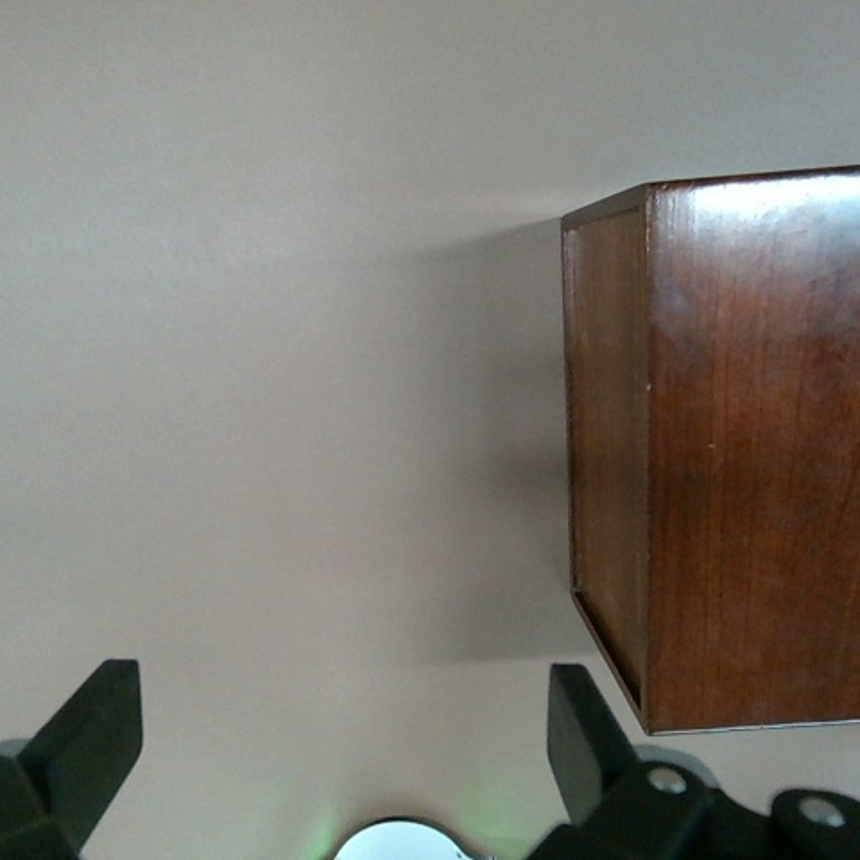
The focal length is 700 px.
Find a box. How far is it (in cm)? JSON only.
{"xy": [762, 321], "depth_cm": 39.2}
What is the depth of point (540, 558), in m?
0.65
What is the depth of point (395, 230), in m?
0.59
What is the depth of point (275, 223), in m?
0.59
